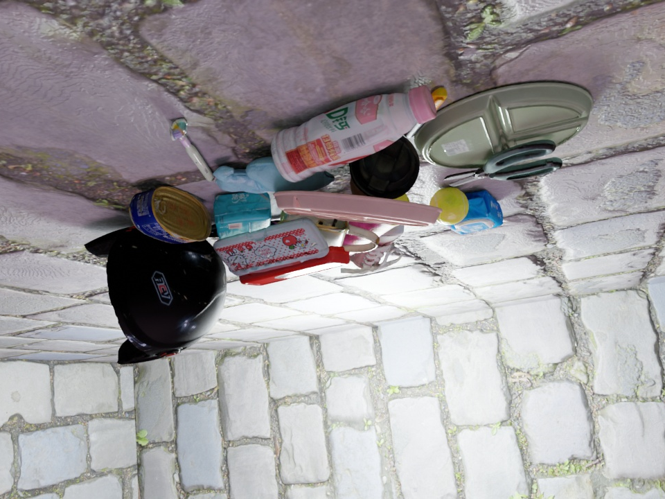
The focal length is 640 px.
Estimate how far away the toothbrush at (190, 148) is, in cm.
83.6
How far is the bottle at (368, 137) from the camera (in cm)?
75.9
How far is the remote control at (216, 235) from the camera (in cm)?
115.7
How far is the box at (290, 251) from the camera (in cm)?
108.2
